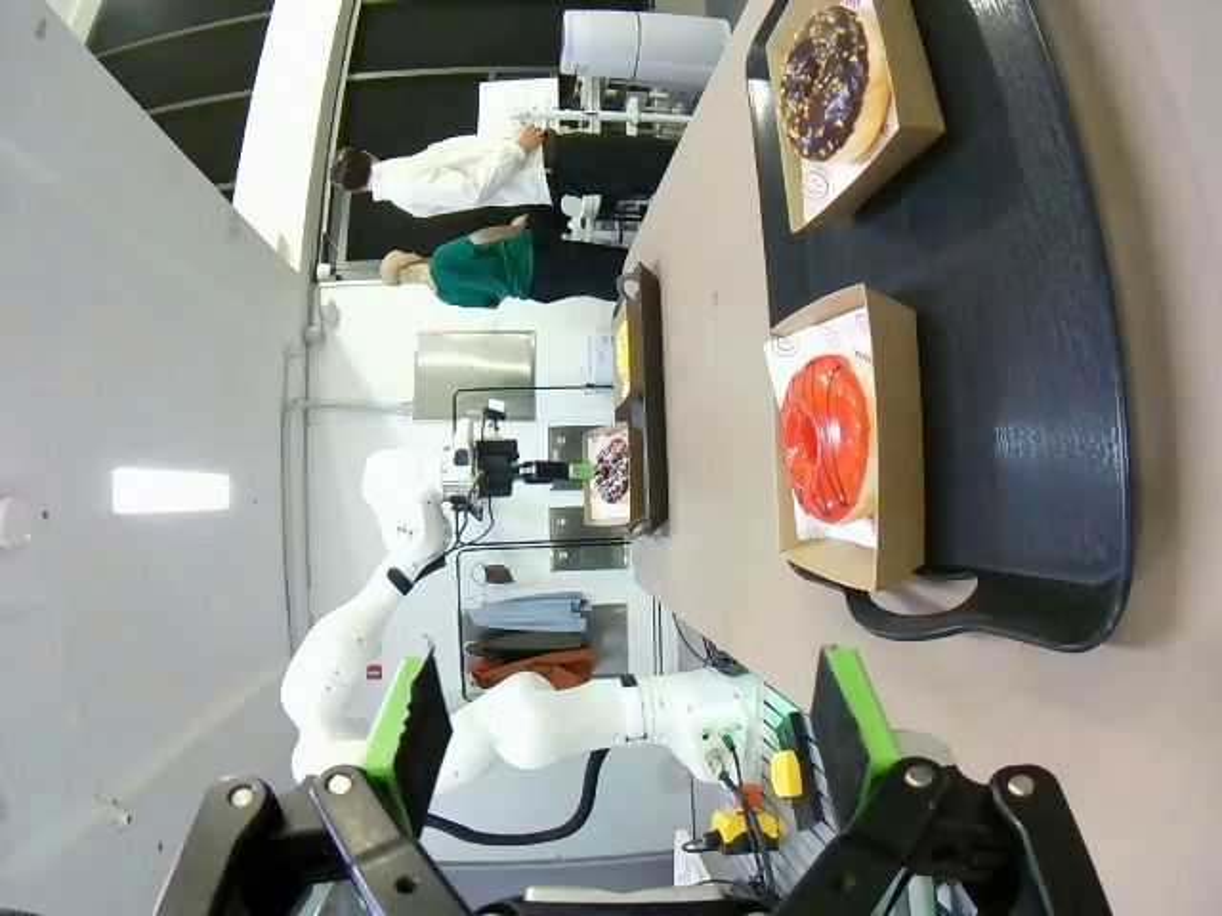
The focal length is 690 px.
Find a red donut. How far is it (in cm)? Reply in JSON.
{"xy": [829, 437], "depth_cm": 34.2}
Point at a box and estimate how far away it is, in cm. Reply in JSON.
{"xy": [825, 191], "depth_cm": 33.9}
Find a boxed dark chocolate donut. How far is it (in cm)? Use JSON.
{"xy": [860, 113], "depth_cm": 29.3}
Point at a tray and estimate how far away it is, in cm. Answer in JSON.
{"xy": [982, 237], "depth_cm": 25.3}
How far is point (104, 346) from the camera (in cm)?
197.0
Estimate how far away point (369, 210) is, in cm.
425.0
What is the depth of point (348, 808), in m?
0.085
